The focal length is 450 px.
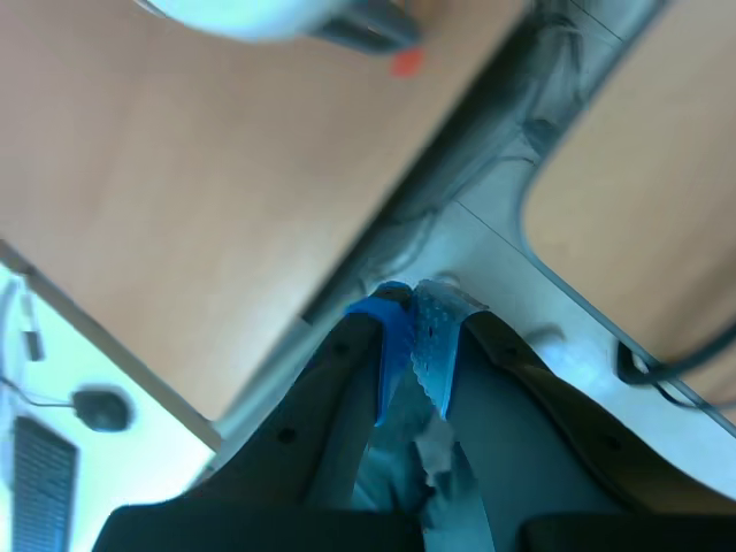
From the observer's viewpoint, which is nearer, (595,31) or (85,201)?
(85,201)

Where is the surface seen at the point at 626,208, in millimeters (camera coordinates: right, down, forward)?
(187, -56, 330)

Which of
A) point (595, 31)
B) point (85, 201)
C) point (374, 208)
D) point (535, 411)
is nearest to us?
point (535, 411)

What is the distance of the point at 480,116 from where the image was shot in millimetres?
537

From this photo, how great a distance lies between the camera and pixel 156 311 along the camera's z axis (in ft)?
1.78

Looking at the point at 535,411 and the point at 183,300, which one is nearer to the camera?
the point at 535,411

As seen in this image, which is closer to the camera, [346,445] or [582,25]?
[346,445]

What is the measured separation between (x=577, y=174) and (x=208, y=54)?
13.43 inches

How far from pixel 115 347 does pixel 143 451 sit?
15.9cm

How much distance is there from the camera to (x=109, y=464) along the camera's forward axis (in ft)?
2.22

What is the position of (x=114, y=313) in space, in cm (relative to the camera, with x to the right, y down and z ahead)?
(-32.6, 3.6, 56.9)

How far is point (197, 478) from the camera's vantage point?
24.40 inches

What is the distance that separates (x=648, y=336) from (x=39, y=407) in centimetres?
81.2

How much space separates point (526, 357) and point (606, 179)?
0.29m

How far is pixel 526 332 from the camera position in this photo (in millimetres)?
1103

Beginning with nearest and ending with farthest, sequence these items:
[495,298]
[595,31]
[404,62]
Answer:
[404,62] → [595,31] → [495,298]

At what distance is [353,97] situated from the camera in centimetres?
38.6

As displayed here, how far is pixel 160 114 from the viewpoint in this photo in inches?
17.85

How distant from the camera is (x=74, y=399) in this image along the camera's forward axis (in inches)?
24.71

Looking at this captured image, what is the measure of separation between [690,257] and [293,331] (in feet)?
2.03

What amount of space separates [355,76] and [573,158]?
0.615ft

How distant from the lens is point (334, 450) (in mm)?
72

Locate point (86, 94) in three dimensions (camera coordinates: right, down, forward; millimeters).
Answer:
(-302, -202, 474)
